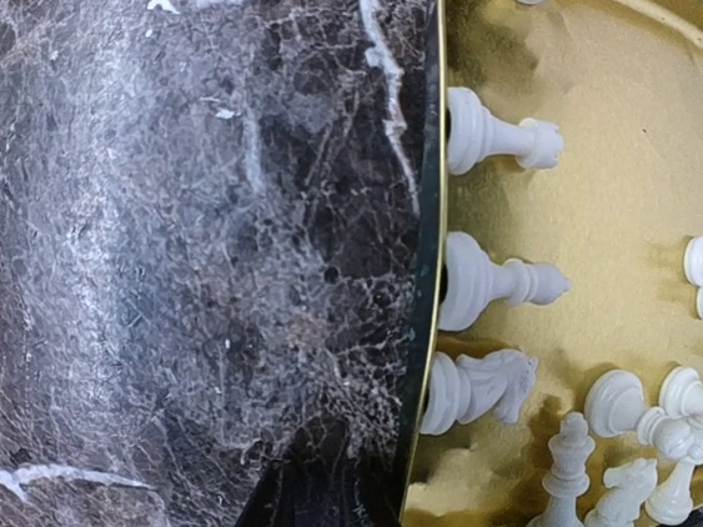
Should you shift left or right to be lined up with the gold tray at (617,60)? Right.
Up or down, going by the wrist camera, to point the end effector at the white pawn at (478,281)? Up.
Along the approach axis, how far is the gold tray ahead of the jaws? ~1.7 inches.
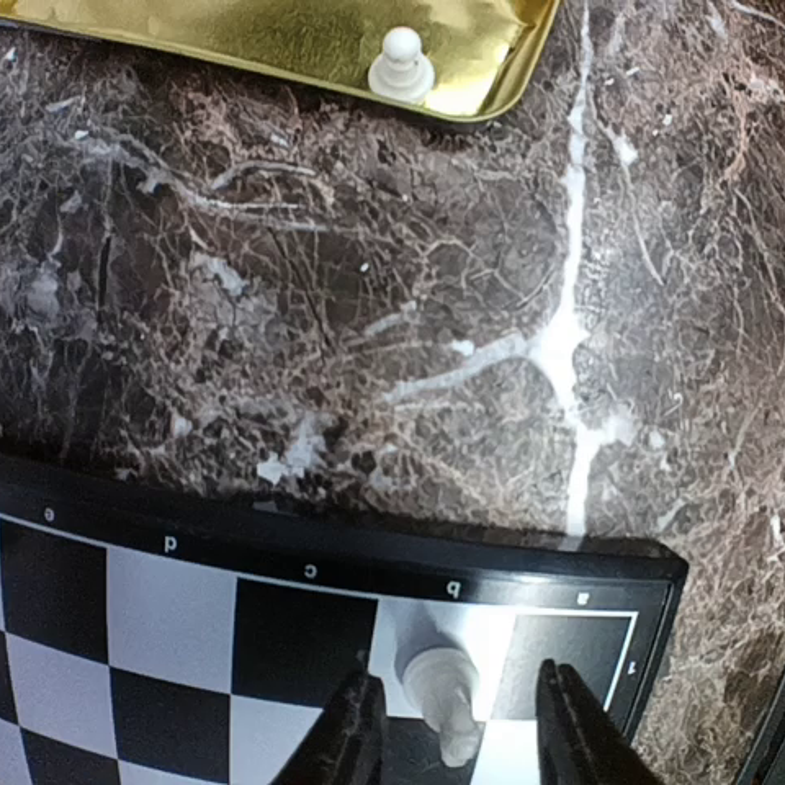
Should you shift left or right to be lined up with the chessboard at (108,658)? Left.
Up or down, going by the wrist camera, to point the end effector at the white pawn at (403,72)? Up.
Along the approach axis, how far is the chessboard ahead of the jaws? ~0.4 inches.
